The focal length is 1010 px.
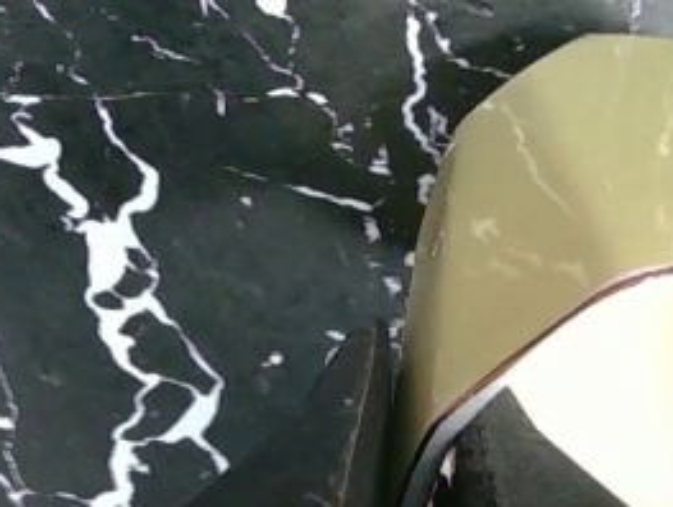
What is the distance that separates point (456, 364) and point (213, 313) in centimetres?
12.4

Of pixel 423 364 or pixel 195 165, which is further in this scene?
pixel 195 165

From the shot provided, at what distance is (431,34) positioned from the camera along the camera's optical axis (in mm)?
206

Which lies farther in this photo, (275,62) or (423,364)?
(275,62)

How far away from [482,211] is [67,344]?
0.123 metres

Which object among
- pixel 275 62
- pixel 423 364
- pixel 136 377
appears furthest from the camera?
pixel 136 377

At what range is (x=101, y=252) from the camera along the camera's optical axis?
218 mm

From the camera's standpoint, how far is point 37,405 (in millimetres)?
231

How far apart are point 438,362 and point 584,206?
2.5 cm

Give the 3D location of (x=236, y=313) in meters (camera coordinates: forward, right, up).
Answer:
(0.227, -0.022, -0.013)

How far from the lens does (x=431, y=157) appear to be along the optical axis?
0.713ft

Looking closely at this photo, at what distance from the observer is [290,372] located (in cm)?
23.6

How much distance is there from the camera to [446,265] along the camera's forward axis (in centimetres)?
13.0

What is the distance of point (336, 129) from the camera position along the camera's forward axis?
0.212m

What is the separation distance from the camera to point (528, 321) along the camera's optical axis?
10.4 cm

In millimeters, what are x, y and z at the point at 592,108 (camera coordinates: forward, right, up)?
(142, 37, 21)

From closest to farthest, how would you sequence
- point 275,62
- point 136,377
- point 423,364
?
1. point 423,364
2. point 275,62
3. point 136,377

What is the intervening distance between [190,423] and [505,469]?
0.509ft

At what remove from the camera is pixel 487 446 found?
9.9 cm

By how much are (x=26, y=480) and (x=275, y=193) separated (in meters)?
0.089

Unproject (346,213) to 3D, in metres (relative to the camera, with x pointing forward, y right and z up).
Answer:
(0.220, 0.003, 0.009)

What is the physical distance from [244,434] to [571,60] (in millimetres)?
122

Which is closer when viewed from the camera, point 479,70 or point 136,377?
point 479,70
